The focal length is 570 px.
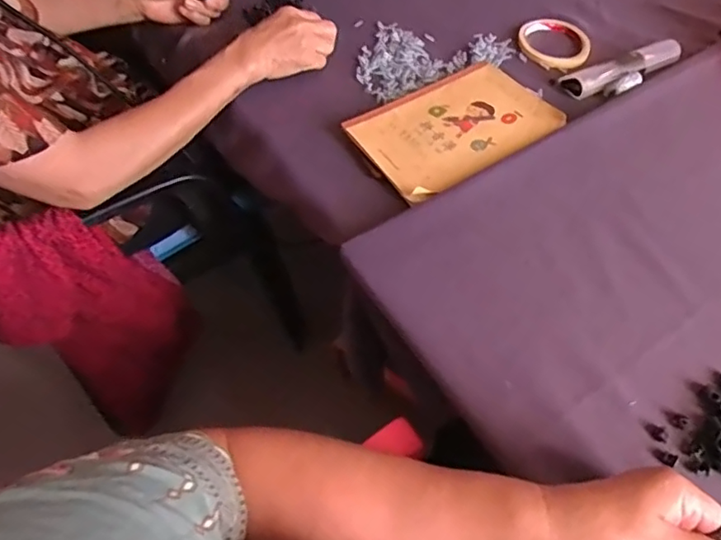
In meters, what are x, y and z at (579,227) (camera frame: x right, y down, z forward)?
(0.210, -0.040, 0.517)

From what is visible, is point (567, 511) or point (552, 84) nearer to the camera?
point (567, 511)

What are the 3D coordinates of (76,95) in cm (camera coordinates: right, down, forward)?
(-32.9, -20.7, 70.5)

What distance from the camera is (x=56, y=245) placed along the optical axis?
61.8 centimetres

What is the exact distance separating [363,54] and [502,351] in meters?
0.448

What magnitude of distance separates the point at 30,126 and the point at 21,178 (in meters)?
0.048

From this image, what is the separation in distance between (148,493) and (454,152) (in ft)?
1.457

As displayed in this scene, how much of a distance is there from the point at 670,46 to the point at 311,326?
2.338 ft

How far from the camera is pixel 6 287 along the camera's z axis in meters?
0.600

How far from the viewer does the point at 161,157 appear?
0.629 meters

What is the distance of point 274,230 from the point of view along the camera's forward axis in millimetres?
886

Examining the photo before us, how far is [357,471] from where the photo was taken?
1.136 feet

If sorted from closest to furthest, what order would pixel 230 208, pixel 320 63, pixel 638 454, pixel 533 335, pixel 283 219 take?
1. pixel 638 454
2. pixel 533 335
3. pixel 320 63
4. pixel 230 208
5. pixel 283 219

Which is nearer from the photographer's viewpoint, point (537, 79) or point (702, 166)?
point (702, 166)

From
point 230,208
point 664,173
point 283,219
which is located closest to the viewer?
point 664,173

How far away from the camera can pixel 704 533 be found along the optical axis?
12.45 inches

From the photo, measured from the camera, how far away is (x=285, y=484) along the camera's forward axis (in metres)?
0.346

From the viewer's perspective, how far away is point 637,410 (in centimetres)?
41.0

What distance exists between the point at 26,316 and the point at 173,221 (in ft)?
0.654

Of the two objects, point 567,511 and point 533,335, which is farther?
point 533,335

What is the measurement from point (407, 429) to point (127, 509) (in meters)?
0.263

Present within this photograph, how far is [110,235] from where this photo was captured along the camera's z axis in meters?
0.702

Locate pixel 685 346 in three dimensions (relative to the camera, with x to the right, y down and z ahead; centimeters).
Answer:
(26.7, 6.3, 43.7)
